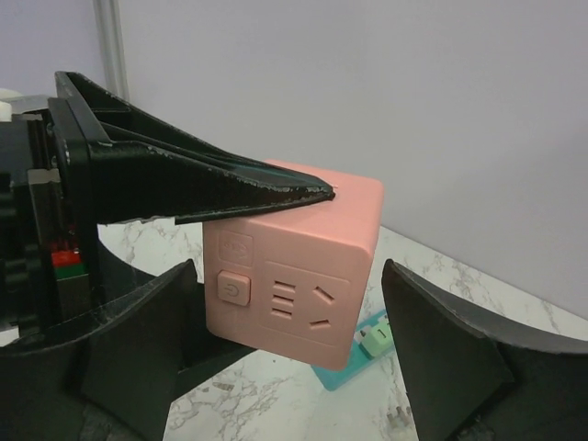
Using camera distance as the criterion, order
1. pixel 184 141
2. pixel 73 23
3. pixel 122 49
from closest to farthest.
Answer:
1. pixel 184 141
2. pixel 73 23
3. pixel 122 49

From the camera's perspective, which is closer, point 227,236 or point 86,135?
point 86,135

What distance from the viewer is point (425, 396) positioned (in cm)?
10.4

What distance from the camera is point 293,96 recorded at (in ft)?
2.043

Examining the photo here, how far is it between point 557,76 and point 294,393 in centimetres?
52.4

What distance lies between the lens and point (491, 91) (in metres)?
0.496

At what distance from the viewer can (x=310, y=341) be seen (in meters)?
0.131

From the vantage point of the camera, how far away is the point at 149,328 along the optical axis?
105 millimetres

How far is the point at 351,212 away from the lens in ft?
0.418

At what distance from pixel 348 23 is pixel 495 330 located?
1.770ft

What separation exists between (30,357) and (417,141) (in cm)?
59.8

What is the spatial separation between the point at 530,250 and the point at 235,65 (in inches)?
23.81

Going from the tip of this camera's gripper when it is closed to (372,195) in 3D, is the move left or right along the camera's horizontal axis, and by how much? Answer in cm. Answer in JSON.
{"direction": "right", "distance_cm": 3.4}

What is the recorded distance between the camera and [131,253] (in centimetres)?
54.1

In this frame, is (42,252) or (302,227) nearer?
(42,252)

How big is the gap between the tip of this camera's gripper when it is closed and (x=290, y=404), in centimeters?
35.3

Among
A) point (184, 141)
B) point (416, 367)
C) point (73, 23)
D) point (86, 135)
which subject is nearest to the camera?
point (86, 135)

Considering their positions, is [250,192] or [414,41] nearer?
[250,192]

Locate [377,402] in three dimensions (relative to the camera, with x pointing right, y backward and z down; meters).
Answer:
(0.109, -0.460, 0.234)

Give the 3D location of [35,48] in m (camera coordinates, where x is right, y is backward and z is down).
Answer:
(-0.418, -0.578, -0.282)

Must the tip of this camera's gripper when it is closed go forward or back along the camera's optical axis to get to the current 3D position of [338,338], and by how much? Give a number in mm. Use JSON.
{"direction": "back", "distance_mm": 22}

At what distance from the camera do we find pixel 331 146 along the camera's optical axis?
2.133ft

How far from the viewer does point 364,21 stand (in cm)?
50.8

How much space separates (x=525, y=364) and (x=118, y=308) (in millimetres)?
95

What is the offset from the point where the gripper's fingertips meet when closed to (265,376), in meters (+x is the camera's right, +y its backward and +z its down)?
(-0.032, -0.306, 0.176)

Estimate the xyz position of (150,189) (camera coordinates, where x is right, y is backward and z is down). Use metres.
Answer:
(-0.037, -0.094, -0.008)

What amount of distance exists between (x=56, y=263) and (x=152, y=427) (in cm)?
5.7
